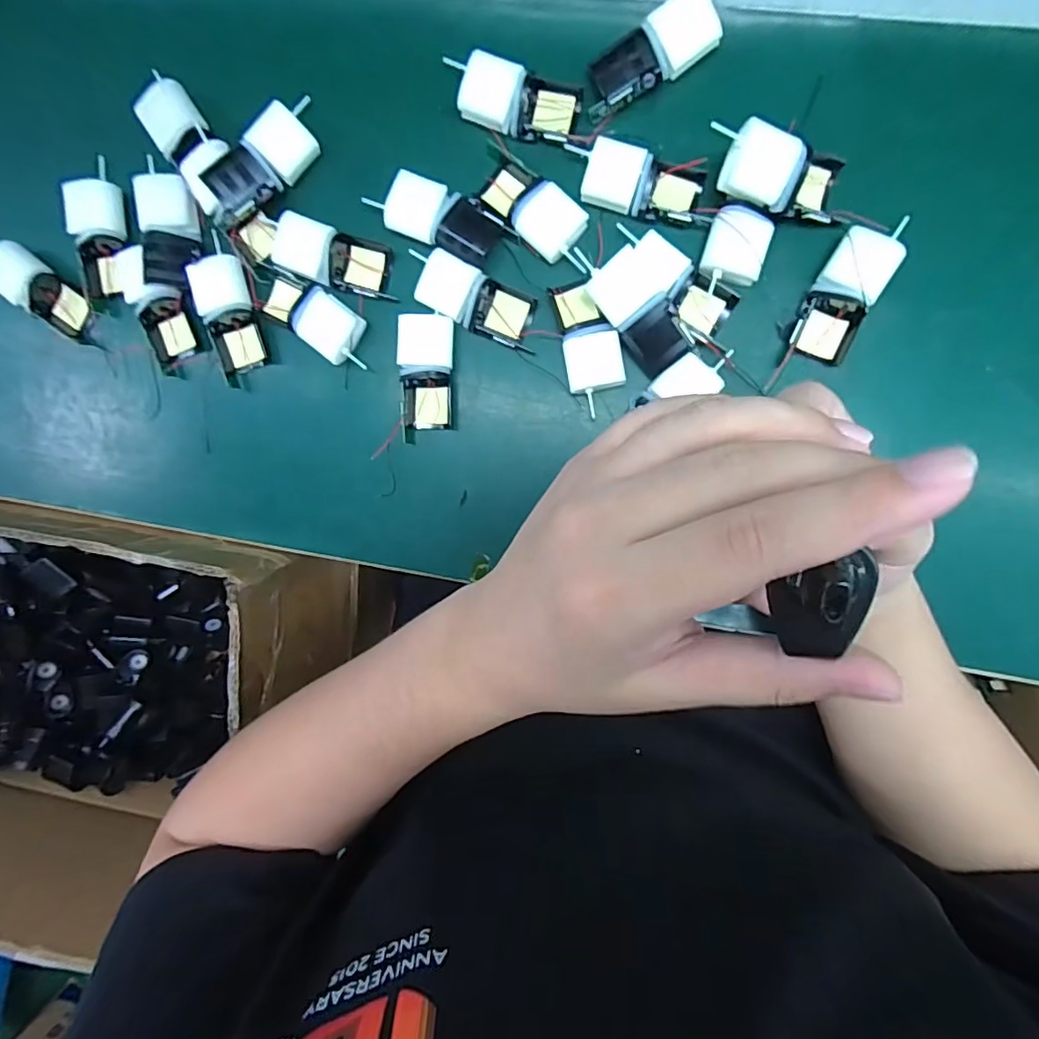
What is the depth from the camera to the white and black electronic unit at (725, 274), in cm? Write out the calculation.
Edges: (751, 208), (697, 340)
Actual size parallel to the image plane ≈ 9.1 cm
Apparent size = √((751 - 697)² + (340 - 208)²) = 143 px
Focal length ≈ 550 px
Distance = focal length × actual size / apparent size = 550 × 9.1 / 143 = 35.0 cm
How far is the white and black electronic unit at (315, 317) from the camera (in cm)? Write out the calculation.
Edges: (269, 292), (367, 367)
Actual size parallel to the image plane ≈ 8.6 cm
Apparent size = √((367 - 269)² + (367 - 292)²) = 123 px
Distance = focal length × actual size / apparent size = 550 × 8.6 / 123 = 38.5 cm
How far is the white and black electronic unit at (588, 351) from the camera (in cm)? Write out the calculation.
Edges: (567, 287), (594, 420)
Actual size parallel to the image plane ≈ 9.0 cm
Apparent size = √((594 - 567)² + (420 - 287)²) = 136 px
Distance = focal length × actual size / apparent size = 550 × 9.0 / 136 = 36.4 cm
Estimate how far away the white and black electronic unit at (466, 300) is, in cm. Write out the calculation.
Edges: (414, 292), (531, 351)
Actual size parallel to the image plane ≈ 8.9 cm
Apparent size = √((531 - 414)² + (351 - 292)²) = 131 px
Distance = focal length × actual size / apparent size = 550 × 8.9 / 131 = 37.4 cm
